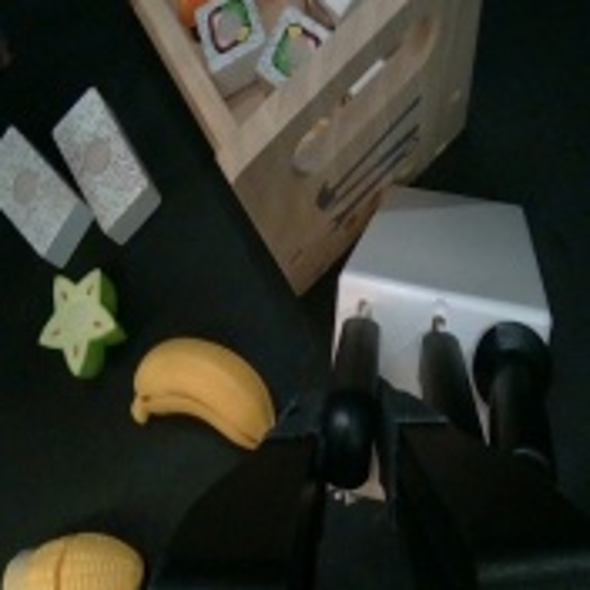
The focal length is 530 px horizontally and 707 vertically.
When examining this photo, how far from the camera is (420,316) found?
0.17 meters

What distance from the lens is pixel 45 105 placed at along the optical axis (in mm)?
390

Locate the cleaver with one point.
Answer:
(514, 383)

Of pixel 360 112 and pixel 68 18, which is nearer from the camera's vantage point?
pixel 360 112

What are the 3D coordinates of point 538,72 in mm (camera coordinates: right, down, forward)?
(146, -100, 314)

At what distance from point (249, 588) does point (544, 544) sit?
0.137ft

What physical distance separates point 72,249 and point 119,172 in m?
0.06

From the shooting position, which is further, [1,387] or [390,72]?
[1,387]

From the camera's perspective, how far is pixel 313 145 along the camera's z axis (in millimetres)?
239

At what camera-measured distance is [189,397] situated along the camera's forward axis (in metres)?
0.30

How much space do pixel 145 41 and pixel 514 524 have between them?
0.37m

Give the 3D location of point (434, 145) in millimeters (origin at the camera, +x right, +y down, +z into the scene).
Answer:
(80, -64, 302)

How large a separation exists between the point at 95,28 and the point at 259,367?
226mm

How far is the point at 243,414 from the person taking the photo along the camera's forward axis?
28.8 centimetres

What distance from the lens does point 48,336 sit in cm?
32.1

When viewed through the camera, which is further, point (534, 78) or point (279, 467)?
point (534, 78)

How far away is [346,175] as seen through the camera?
0.26 meters

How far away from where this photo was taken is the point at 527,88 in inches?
12.33
